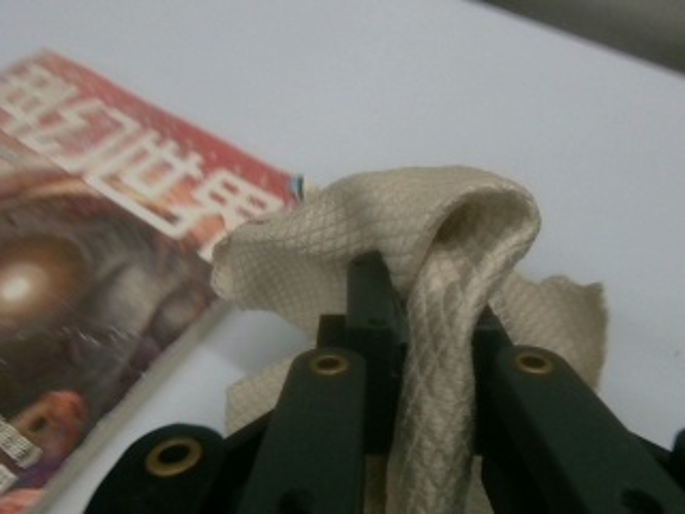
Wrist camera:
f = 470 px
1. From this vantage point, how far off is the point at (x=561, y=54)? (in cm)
28.1 centimeters
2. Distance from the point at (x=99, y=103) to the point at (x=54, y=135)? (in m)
0.027 meters
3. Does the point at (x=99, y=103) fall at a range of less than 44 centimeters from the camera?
Yes
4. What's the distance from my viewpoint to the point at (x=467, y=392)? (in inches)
2.9 inches
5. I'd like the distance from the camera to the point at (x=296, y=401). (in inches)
2.4 inches
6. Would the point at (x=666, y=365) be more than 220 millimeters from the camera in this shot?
No
